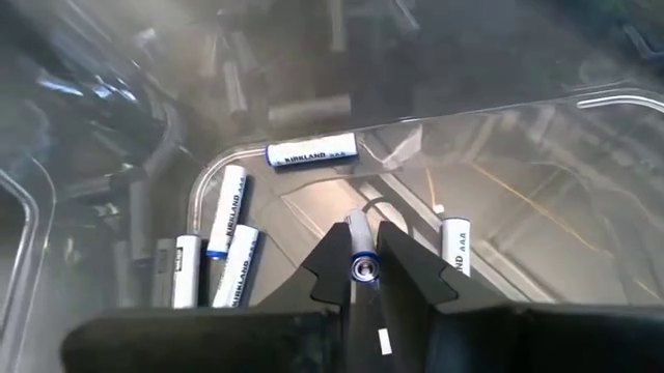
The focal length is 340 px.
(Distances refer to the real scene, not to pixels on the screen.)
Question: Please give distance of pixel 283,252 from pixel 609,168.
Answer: 149 mm

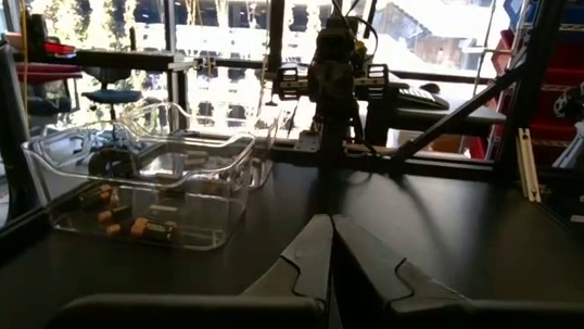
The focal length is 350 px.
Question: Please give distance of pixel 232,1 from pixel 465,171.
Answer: 2265 mm

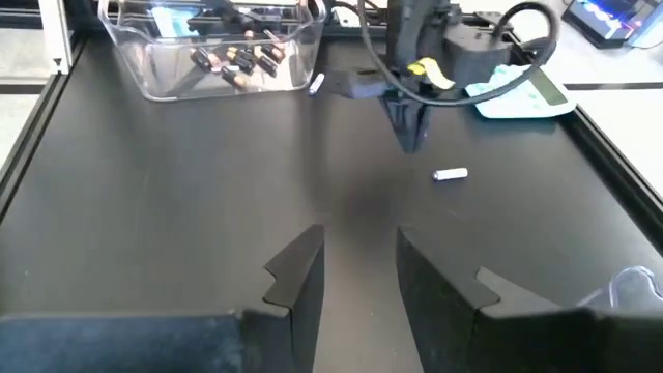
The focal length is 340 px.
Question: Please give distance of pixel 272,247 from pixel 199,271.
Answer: 71 mm

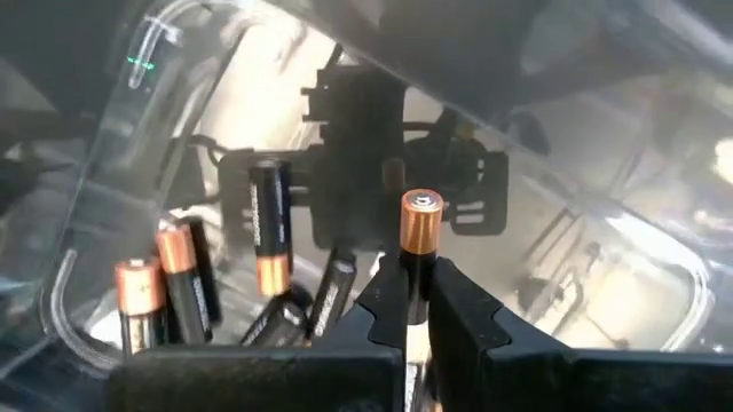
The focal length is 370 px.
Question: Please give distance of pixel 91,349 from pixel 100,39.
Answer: 114 mm

